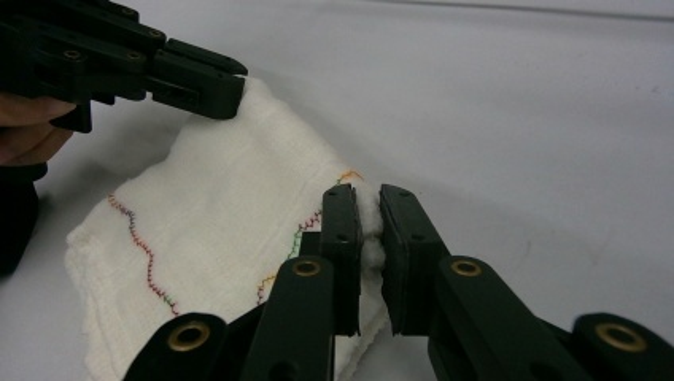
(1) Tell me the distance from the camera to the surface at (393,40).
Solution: Roughly 19.8 centimetres.
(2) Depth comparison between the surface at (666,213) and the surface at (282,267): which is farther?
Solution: The surface at (666,213).
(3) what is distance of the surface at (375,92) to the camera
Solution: Roughly 18.0 centimetres.
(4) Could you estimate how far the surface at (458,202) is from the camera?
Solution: Roughly 13.4 centimetres.
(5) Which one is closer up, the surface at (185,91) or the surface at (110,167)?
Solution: The surface at (185,91).
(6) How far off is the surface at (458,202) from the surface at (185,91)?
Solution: Roughly 13.2 centimetres.
